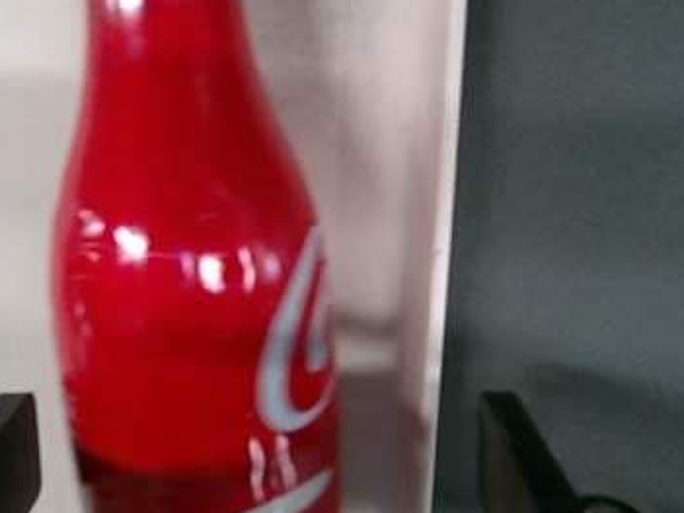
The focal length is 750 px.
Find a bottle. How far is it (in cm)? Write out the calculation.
Pixel: (186, 260)
Endpoints: (56, 227), (315, 211)
Apparent size = √((315 - 56)² + (227 - 211)²) = 259 px
Actual size ≈ 4.6 cm
Depth = focal length · actual size / apparent size = 750 · 4.6 / 259 = 13.3 cm
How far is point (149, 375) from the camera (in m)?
0.12
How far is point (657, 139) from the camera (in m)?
0.16
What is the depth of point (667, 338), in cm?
16.8
